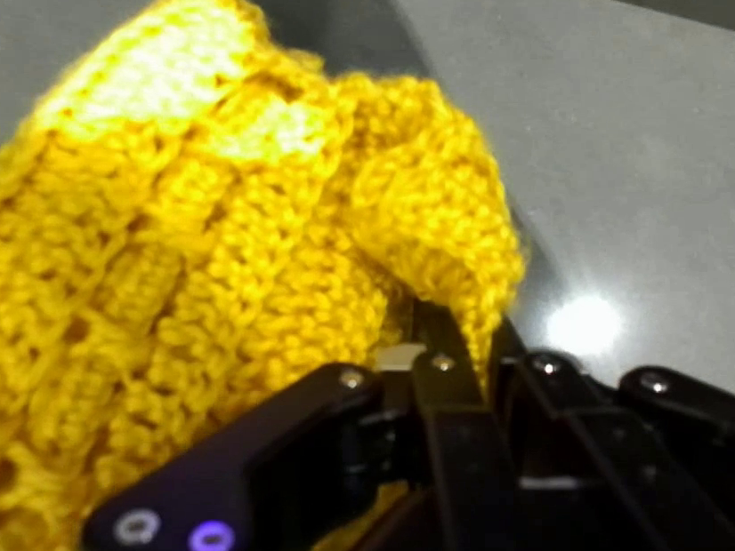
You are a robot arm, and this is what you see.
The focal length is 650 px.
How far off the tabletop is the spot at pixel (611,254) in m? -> 0.000
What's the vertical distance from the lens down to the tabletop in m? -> 0.185
